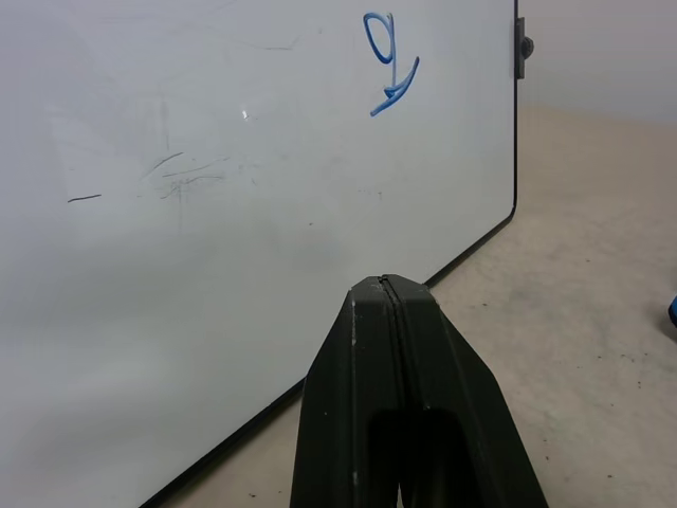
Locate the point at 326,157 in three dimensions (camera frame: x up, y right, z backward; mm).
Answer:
(36, -5, -154)

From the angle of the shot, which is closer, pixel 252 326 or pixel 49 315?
pixel 49 315

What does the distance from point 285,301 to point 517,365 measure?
0.335ft

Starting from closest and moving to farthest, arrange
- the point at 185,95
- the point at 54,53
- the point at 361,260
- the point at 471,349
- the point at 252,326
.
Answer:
the point at 471,349
the point at 54,53
the point at 185,95
the point at 252,326
the point at 361,260

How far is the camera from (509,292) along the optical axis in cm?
21.6

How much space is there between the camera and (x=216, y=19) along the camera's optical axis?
0.385 feet

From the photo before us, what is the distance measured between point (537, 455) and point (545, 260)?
5.15 inches

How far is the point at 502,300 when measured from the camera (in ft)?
0.692

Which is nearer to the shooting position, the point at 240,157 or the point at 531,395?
the point at 240,157

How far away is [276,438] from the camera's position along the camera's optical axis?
0.484 feet

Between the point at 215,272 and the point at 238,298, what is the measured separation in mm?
13

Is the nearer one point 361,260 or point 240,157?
point 240,157

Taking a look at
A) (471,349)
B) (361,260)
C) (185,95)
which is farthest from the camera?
(361,260)

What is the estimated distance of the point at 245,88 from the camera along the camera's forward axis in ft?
0.417

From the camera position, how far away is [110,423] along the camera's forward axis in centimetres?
11.2

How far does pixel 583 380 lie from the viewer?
0.547 feet

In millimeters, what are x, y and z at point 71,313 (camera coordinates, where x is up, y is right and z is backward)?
(-14, -66, -102)

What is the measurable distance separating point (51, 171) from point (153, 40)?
4.2 cm

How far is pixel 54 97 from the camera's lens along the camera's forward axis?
93mm

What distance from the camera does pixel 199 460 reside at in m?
0.136

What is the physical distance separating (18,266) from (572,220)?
0.301 metres

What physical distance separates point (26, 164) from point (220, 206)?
4.9 cm

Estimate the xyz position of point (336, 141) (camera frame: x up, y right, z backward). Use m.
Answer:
(0.043, -0.001, -0.157)
